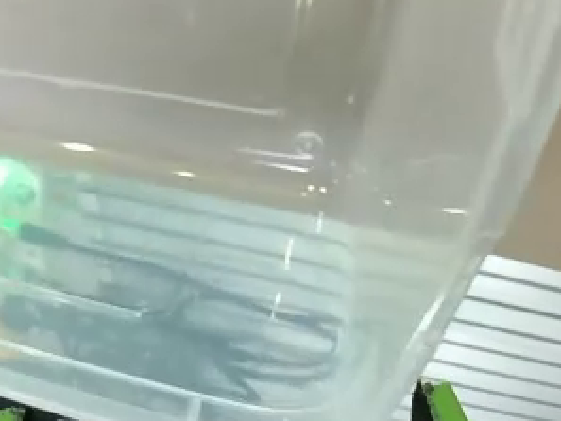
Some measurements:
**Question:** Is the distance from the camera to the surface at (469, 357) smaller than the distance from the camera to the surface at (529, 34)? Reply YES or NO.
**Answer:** NO

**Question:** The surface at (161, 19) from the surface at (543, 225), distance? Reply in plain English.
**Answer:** Best guess: 5.8 inches.

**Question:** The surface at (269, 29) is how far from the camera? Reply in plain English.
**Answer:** Depth: 8.0 inches.

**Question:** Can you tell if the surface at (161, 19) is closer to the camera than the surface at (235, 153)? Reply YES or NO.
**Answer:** YES

